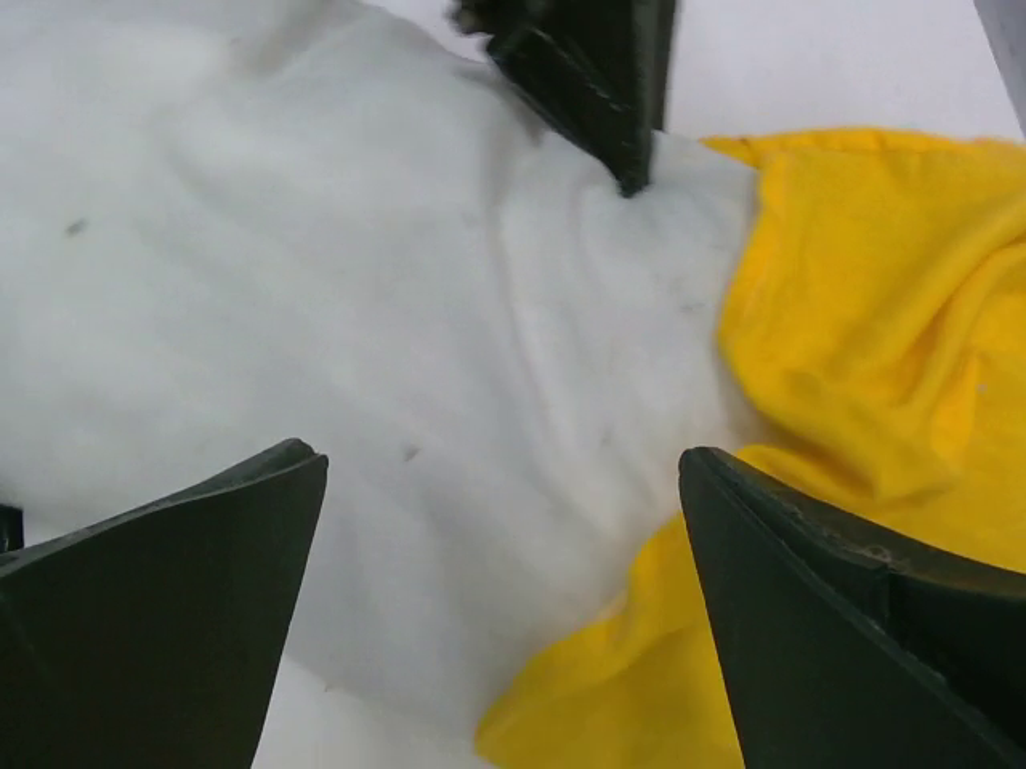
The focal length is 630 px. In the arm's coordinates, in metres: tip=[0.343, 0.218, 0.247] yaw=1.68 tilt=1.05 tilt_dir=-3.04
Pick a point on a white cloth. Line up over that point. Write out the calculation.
White cloth: pixel (286, 220)
Spot straight below the gripper: (499, 477)
Gap right in the image ≈ -0.077 m
Gap up in the image ≈ 0.092 m
Image right, in the arm's axes = (cos(yaw), sin(yaw)) = (cos(1.68), sin(1.68)) = (-0.109, 0.994)
Image up, in the arm's axes = (-sin(yaw), cos(yaw)) = (-0.994, -0.109)
Move = gap right × image right + gap up × image up = -0.077 × (-0.109, 0.994) + 0.092 × (-0.994, -0.109) = (-0.083, -0.087) m
Goal = tip + move = (0.343, 0.218) + (-0.083, -0.087) = (0.260, 0.131) m
Length of the move = √((-0.083)² + (-0.087)²) = 0.120 m
Already lined up (within 0.02 m)? 0.120 ≥ 0.02, so no
